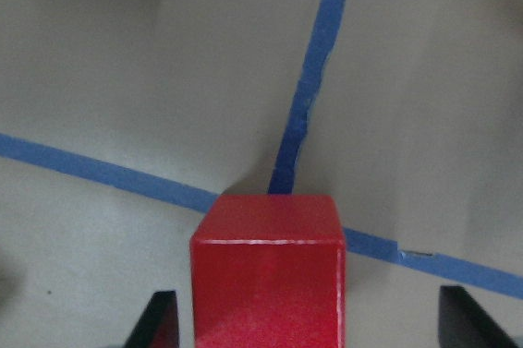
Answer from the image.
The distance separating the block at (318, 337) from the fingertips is 23 mm.
